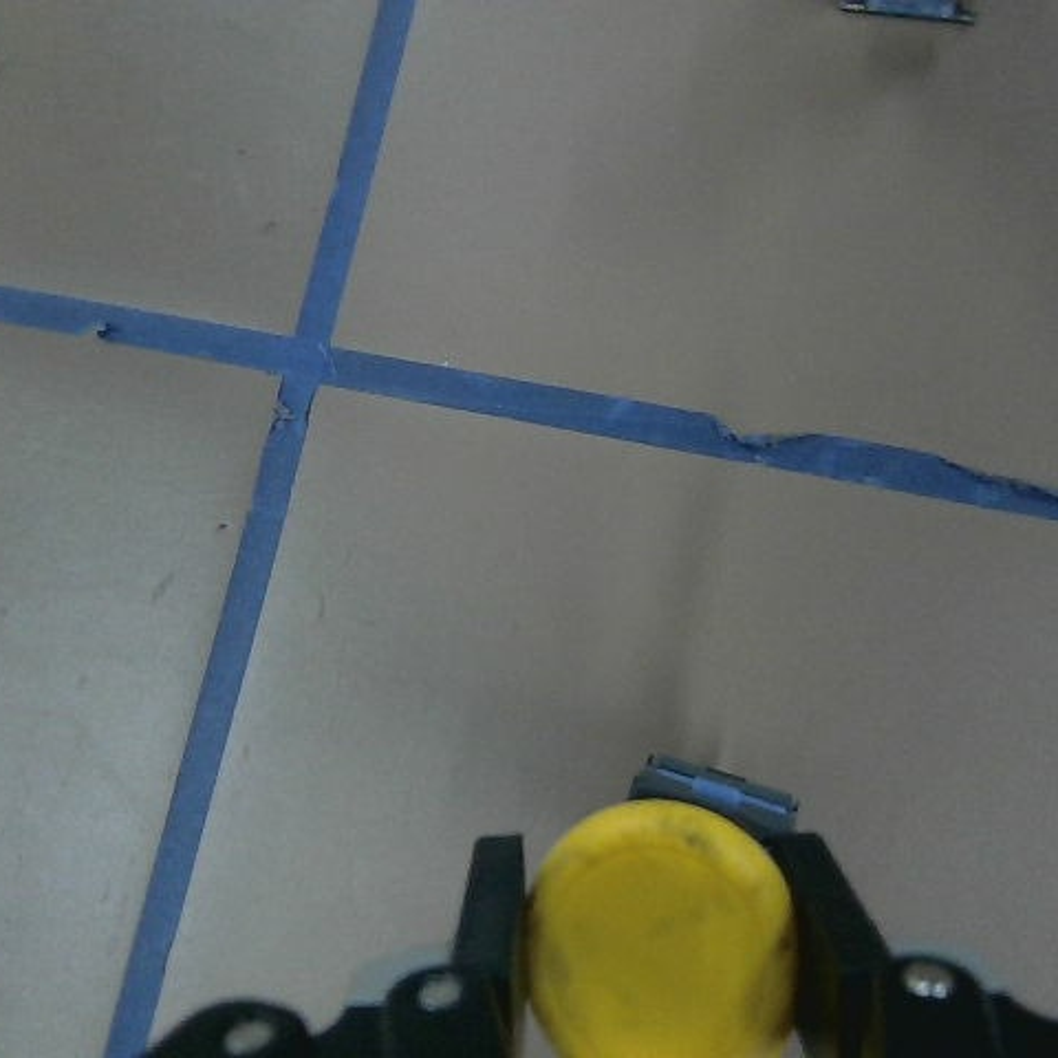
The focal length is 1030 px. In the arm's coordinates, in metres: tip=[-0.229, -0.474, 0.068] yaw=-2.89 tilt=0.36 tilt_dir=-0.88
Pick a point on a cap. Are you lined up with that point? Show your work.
Cap: at (657, 924)
Spot straight below the gripper: (648, 898)
Offset right in the image ≈ 0.004 m
Offset up in the image ≈ -0.001 m
Image right, in the arm's axes = (cos(yaw), sin(yaw)) = (cos(-2.89), sin(-2.89)) = (-0.969, -0.249)
Image up, in the arm's axes = (-sin(yaw), cos(yaw)) = (0.249, -0.969)
Move = offset right × image right + offset up × image up = 0.004 × (-0.969, -0.249) + (-0.001) × (0.249, -0.969) = (-0.004, 0.000) m
Goal = tip + move = (-0.229, -0.474) + (-0.004, 0.000) = (-0.233, -0.474) m
Distance to move = √((-0.004)² + 0.000²) = 0.004 m
Lined up (within 0.02 m)? 0.004 < 0.02, so yes
